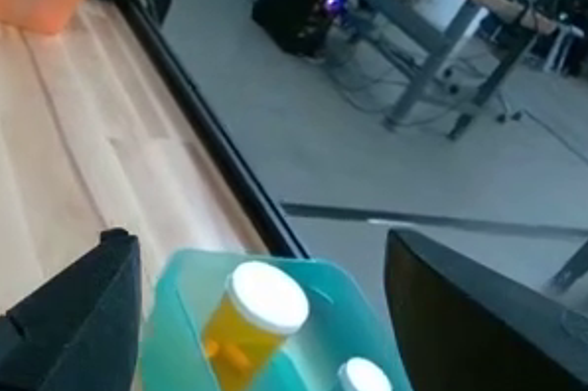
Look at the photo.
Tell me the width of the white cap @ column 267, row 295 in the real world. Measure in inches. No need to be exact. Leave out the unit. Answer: 2
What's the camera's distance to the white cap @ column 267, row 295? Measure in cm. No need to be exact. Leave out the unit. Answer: 34
